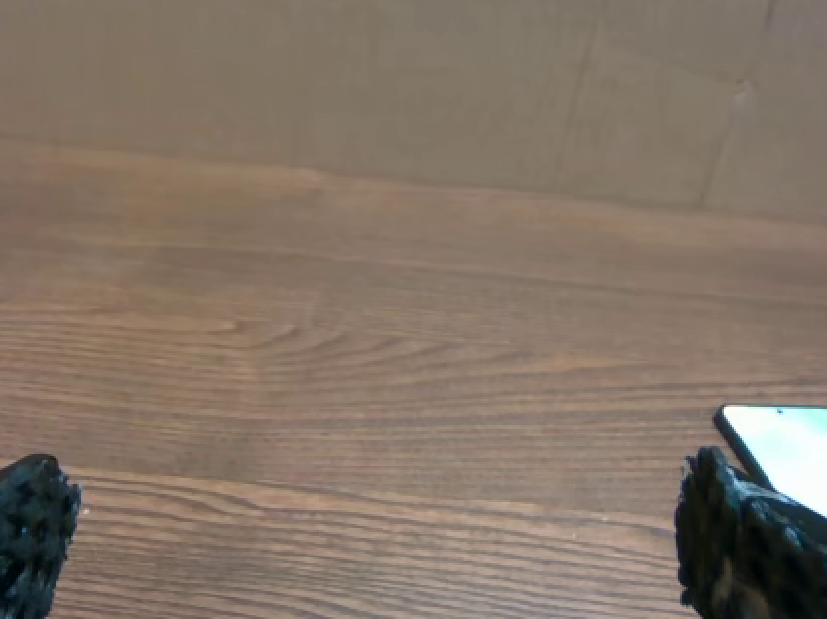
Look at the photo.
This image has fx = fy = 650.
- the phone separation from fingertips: 34 cm.
